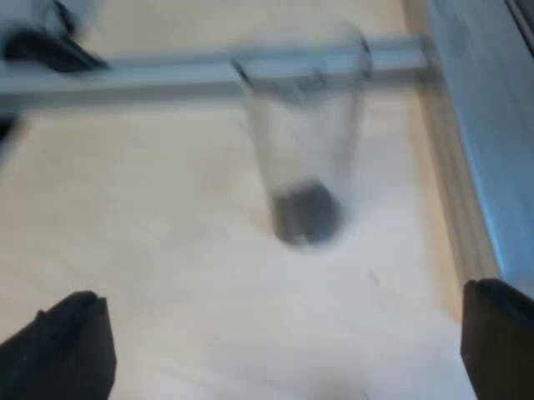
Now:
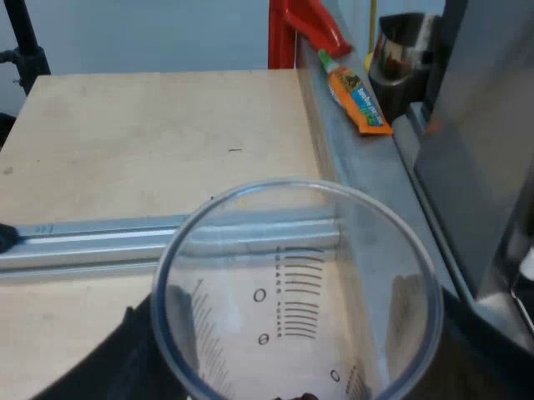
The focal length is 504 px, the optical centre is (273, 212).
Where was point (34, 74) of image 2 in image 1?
out of view
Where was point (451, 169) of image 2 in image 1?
out of view
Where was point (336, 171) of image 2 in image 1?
out of view
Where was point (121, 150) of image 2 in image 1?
out of view
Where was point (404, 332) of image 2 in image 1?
on the gripper
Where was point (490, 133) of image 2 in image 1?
out of view
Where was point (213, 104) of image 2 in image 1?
out of view
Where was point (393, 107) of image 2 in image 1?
out of view
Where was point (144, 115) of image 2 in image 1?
out of view
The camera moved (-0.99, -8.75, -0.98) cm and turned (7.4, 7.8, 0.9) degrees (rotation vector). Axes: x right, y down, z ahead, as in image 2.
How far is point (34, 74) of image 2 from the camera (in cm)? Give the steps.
In image 1: out of view, so can't triangulate
Depth ≈ 71.8 cm
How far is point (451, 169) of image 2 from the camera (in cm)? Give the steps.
In image 1: out of view, so can't triangulate
Depth ≈ 30.6 cm
